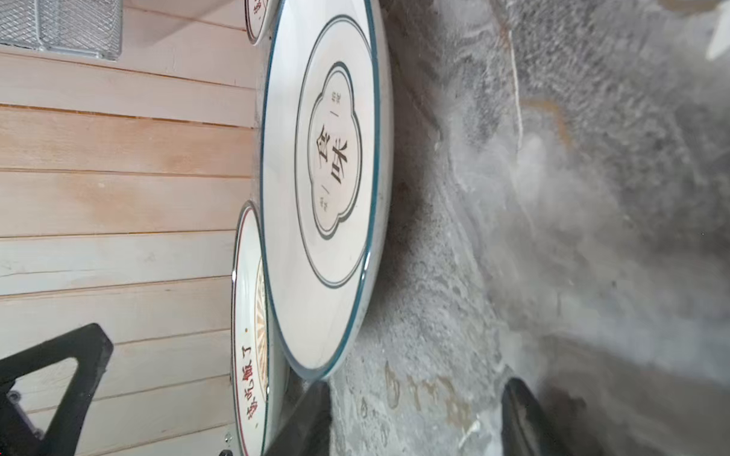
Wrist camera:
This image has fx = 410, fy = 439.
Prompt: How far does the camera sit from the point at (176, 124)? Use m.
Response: 0.531 m

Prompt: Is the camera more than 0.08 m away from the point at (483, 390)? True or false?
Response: true

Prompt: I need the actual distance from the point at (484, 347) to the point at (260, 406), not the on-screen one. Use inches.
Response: 12.6 in

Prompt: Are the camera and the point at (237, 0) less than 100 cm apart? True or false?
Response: true

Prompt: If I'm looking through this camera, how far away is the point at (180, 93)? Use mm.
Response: 521 mm

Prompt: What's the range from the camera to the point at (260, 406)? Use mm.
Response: 391 mm

